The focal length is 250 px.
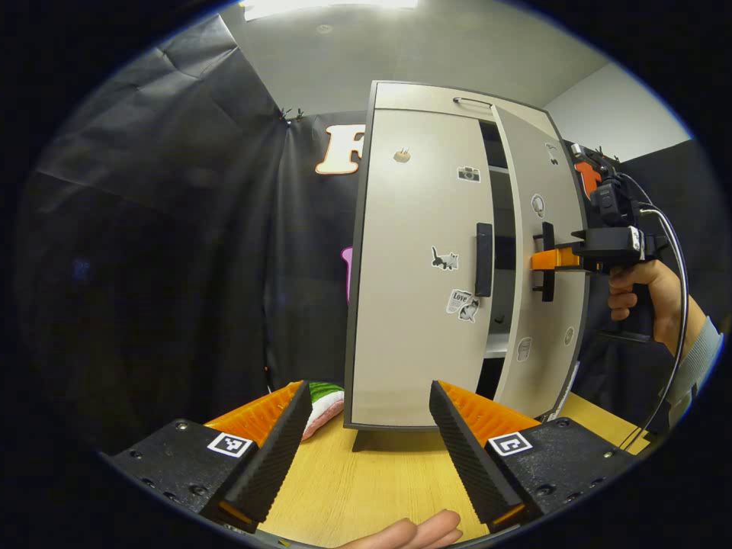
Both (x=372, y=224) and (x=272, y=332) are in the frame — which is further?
(x=272, y=332)

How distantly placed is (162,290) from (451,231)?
2.049ft

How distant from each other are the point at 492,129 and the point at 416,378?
681 mm

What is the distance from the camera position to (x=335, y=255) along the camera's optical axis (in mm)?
860

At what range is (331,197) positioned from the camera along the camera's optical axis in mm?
860

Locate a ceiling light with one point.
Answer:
(329, 6)

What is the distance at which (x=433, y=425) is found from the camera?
0.420m

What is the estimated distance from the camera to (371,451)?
0.473 metres

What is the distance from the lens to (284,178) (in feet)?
2.877

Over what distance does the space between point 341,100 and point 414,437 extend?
5.062 ft

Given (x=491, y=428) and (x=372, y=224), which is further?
(x=372, y=224)

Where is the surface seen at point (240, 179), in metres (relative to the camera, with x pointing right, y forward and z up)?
(-0.403, 0.655, 0.347)

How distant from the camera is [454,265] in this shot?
1.351 feet

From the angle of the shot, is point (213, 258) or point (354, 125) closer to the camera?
point (213, 258)

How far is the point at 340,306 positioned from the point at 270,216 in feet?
1.583

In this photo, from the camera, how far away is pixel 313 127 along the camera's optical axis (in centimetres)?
88.1

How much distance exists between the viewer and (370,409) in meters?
0.427

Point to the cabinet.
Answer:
[409,267]

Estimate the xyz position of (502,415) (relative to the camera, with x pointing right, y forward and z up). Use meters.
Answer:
(0.066, 0.086, -0.078)
